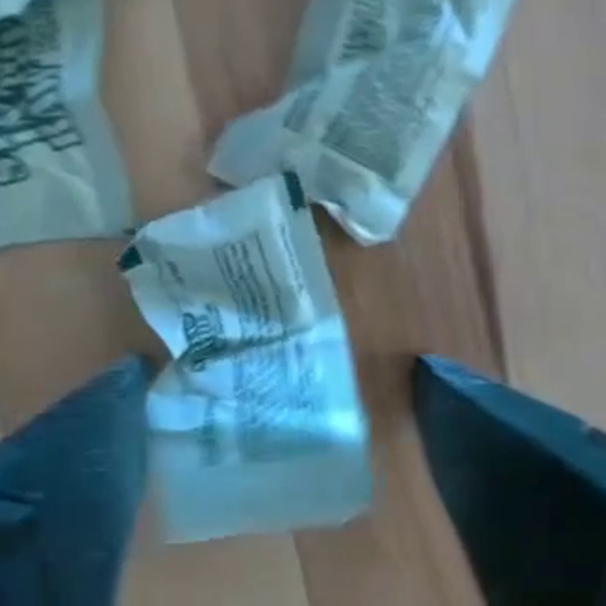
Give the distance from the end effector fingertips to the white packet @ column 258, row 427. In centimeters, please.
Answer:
1.6
